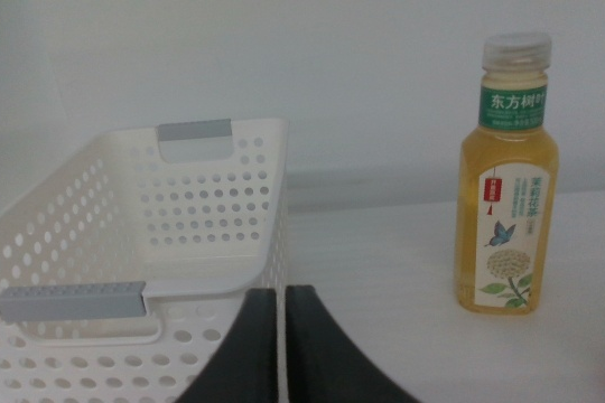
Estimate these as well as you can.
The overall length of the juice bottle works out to 7.9 inches.
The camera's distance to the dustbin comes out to 19.5 inches.
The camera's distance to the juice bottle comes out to 13.4 inches.
